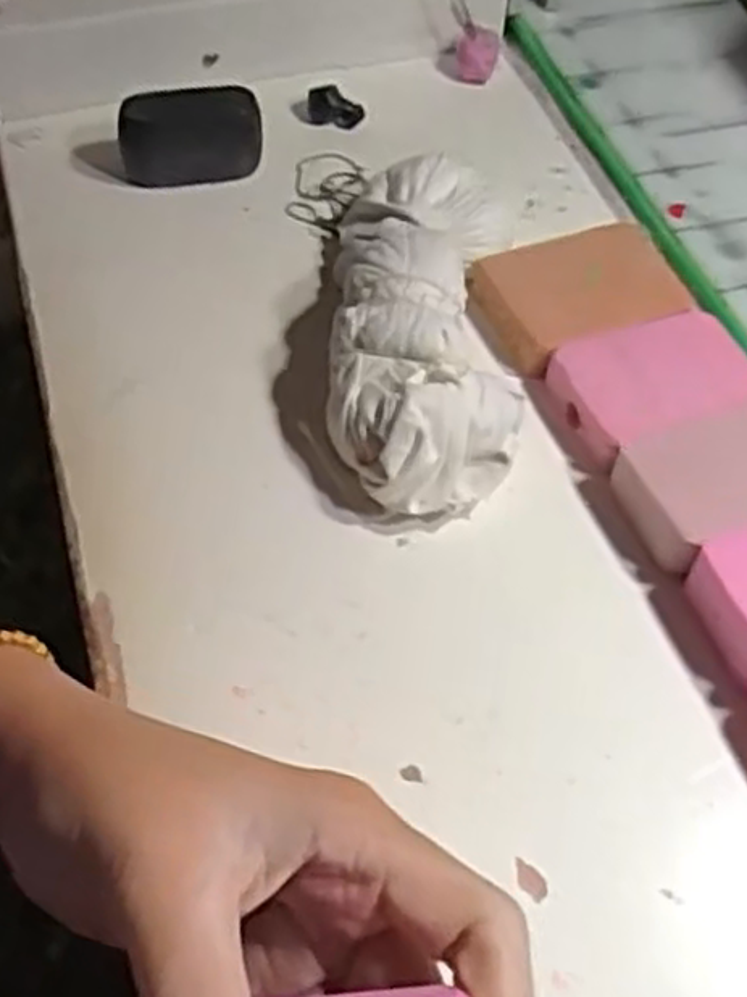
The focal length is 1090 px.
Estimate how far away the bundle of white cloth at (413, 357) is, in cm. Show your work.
Endpoints: (429, 153), (429, 518)
True span ~ 13.7 cm
Span in the image = 518 - 153 = 365 px
Depth = focal length * true span / span in the image = 1090 * 13.7 / 365 = 40.9 cm
